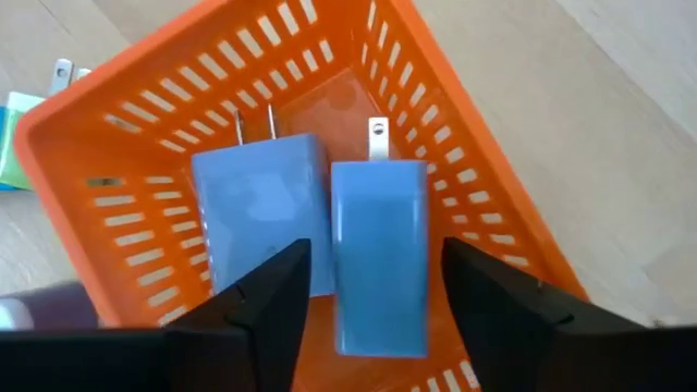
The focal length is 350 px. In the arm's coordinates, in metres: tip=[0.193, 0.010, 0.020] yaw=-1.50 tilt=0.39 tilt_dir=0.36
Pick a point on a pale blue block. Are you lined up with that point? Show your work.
Pale blue block: at (378, 186)
Going straight down, the gripper lands at: (381, 253)
Offset right in the image ≈ -0.001 m
Offset up in the image ≈ 0.020 m
Image right, in the arm's axes = (cos(yaw), sin(yaw)) = (cos(-1.50), sin(-1.50)) = (0.071, -0.997)
Image up, in the arm's axes = (-sin(yaw), cos(yaw)) = (0.997, 0.071)
Move = offset right × image right + offset up × image up = -0.001 × (0.071, -0.997) + 0.020 × (0.997, 0.071) = (0.020, 0.002) m
New position = tip + move = (0.193, 0.010) + (0.020, 0.002) = (0.213, 0.012) m
Length of the move = √(0.020² + 0.002²) = 0.02010 m
Lined up (within 0.02 m)? 0.02010 ≥ 0.02, so no
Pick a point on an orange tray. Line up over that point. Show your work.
Orange tray: at (340, 60)
Going straight down, the gripper lands at: (381, 253)
Offset right in the image ≈ -0.017 m
Offset up in the image ≈ 0.071 m
Image right, in the arm's axes = (cos(yaw), sin(yaw)) = (cos(-1.50), sin(-1.50)) = (0.071, -0.997)
Image up, in the arm's axes = (-sin(yaw), cos(yaw)) = (0.997, 0.071)
Move = offset right × image right + offset up × image up = -0.017 × (0.071, -0.997) + 0.071 × (0.997, 0.071) = (0.070, 0.022) m
New position = tip + move = (0.193, 0.010) + (0.070, 0.022) = (0.263, 0.032) m
Length of the move = √(0.070² + 0.022²) = 0.073 m
Lined up before moving (within 0.02 m)? 0.073 ≥ 0.02, so no
